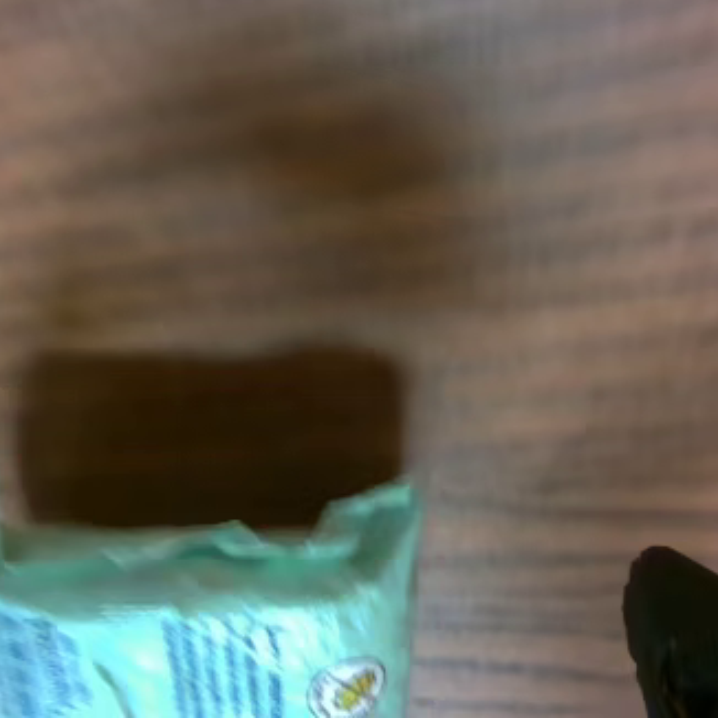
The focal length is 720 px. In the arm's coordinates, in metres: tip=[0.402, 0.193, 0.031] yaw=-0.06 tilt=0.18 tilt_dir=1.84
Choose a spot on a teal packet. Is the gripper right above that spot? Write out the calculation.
Teal packet: at (219, 619)
Going straight down, the gripper lands at: (296, 580)
Gap right in the picture ~ -0.010 m
Gap up in the picture ~ -0.003 m
Picture right, in the arm's axes = (cos(yaw), sin(yaw)) = (cos(-0.06), sin(-0.06)) = (0.998, -0.060)
Picture up, in the arm's axes = (-sin(yaw), cos(yaw)) = (0.060, 0.998)
Move = gap right * picture right + gap up * picture up = -0.010 * (0.998, -0.060) + (-0.003) * (0.060, 0.998) = (-0.010, -0.002) m
New position = tip + move = (0.402, 0.193) + (-0.010, -0.002) = (0.392, 0.191) m
Length of the move = sqrt((-0.010)**2 + (-0.002)**2) = 0.010 m
Lined up (within 0.02 m)? 0.010 < 0.02, so yes
